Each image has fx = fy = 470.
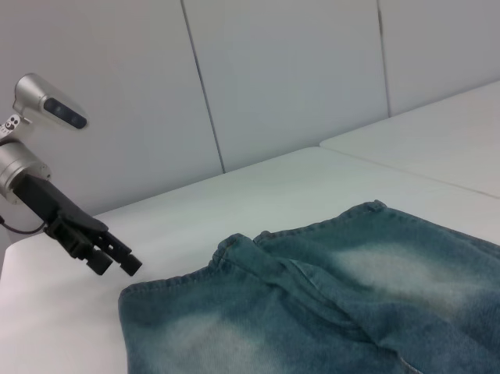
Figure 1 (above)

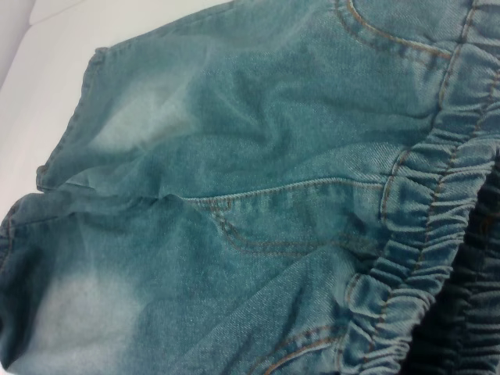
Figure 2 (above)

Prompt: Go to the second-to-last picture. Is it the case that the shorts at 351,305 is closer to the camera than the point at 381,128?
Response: Yes.

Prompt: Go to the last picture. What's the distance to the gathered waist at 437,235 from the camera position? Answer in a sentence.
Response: It's 21.7 cm away.

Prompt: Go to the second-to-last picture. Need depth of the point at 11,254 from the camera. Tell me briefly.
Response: Somewhere near 74.8 cm.

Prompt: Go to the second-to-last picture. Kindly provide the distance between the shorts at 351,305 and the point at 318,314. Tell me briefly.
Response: About 3.3 cm, straight-line.

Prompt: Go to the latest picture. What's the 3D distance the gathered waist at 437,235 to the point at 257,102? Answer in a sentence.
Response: It's about 15.6 cm.

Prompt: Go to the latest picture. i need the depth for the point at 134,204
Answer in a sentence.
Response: I'd say 39.2 cm.

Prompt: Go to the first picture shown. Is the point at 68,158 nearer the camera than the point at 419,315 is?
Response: No.

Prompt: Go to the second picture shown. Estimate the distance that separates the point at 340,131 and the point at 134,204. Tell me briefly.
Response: Straight line: 19.5 cm.

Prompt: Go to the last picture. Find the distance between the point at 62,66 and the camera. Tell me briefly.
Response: Looks like 64.7 cm.

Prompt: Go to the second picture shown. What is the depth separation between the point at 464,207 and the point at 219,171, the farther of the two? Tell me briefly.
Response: 12.4 cm more distance.

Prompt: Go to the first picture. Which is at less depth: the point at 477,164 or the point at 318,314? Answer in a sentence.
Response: The point at 318,314 is in front.

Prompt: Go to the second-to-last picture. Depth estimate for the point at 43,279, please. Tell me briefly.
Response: Approximately 63.3 cm.

